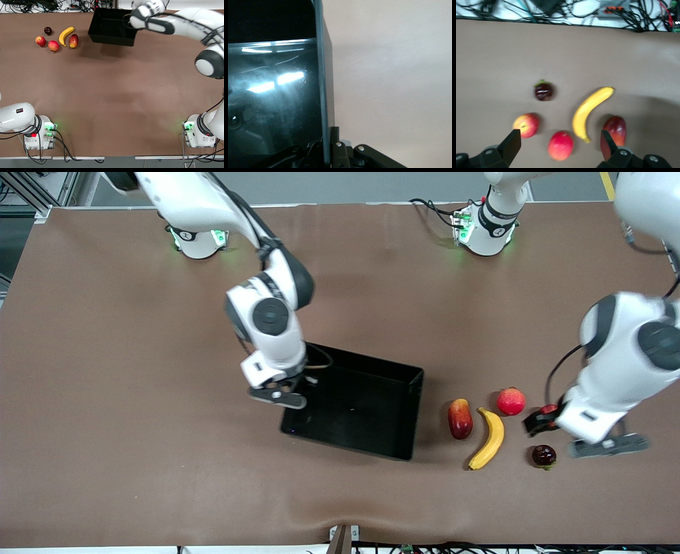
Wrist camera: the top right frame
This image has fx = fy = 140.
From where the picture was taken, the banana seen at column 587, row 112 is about 40.9cm away.
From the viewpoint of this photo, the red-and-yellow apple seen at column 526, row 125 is 39.9cm away.
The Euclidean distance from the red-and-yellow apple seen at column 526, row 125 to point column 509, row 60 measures 23.2cm.
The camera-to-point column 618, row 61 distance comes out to 44.1cm.
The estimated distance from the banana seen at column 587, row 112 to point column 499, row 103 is 30.6cm.
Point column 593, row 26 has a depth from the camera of 45.7cm.
